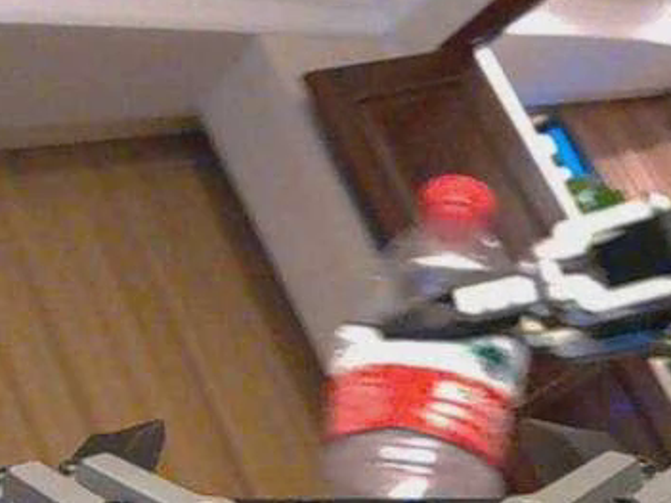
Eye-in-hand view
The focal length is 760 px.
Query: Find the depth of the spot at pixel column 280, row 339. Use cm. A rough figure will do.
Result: 271
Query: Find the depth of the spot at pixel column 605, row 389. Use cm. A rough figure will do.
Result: 217
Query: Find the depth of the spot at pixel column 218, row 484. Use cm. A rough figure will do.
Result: 229
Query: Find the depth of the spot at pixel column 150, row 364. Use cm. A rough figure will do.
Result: 234
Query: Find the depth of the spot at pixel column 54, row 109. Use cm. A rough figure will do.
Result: 223
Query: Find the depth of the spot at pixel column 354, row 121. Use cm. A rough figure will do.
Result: 222
